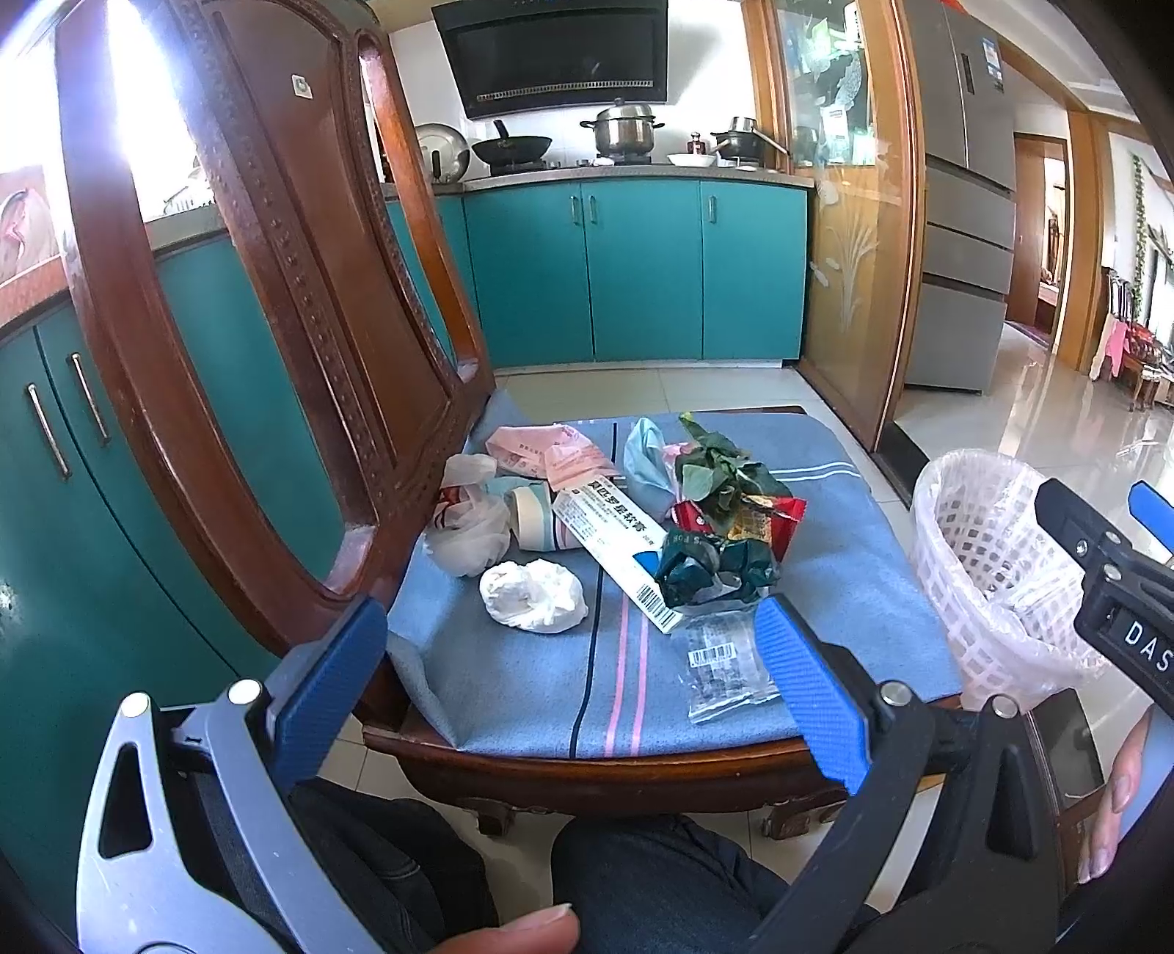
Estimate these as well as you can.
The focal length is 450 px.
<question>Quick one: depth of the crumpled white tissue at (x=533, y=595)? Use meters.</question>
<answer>Maybe 0.296m.</answer>
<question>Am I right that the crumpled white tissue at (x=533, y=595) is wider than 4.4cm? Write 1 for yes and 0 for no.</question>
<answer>1</answer>
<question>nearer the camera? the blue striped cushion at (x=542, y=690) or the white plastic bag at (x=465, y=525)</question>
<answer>Should be the blue striped cushion.</answer>
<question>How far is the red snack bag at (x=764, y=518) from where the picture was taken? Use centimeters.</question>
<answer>30.1cm.</answer>
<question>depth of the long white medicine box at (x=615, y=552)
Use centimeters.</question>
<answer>I'd estimate 31.9cm.</answer>
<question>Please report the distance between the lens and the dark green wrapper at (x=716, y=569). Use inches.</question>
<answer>About 10.2in from the camera.</answer>
